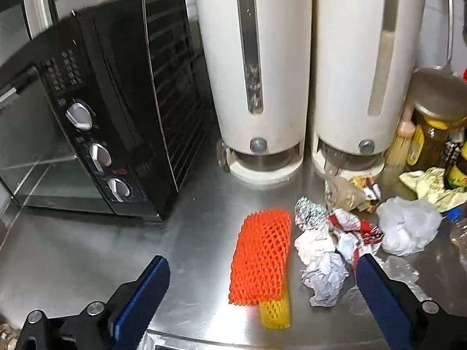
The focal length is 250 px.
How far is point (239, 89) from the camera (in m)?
0.309
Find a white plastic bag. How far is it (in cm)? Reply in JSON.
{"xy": [409, 227], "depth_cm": 28.9}
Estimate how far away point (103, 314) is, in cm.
6.2
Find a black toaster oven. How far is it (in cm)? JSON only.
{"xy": [97, 113], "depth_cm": 23.1}
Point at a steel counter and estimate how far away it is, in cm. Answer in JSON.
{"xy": [77, 260], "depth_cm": 33.7}
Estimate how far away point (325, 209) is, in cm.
36.1
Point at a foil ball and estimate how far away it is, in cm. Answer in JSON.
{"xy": [310, 213], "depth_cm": 36.0}
